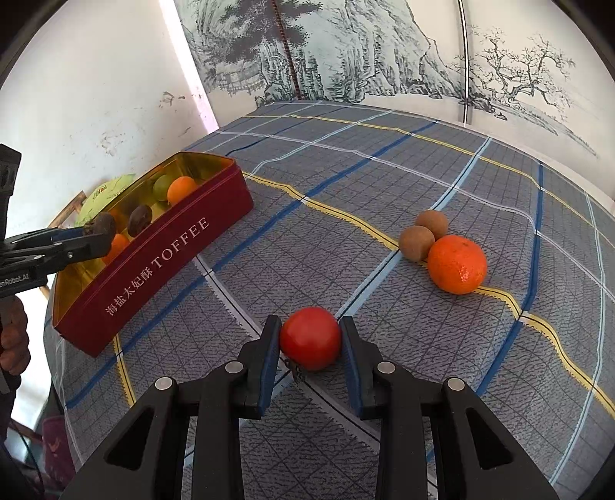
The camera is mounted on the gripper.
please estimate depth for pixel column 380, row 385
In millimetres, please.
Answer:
71 millimetres.
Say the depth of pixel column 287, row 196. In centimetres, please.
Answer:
22.6 centimetres.
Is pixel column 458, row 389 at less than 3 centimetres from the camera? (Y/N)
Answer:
N.
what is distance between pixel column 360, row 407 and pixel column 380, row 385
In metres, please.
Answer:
0.012 metres.
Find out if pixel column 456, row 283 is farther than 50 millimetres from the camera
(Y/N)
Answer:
Y.
